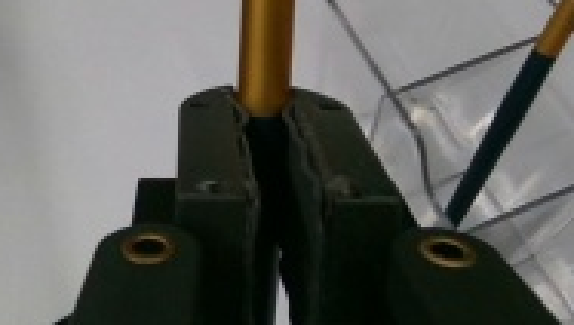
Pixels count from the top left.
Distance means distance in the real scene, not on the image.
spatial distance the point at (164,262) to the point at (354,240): 2 cm.
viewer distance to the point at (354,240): 8 cm.
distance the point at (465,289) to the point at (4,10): 32 cm.
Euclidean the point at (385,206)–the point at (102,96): 25 cm.
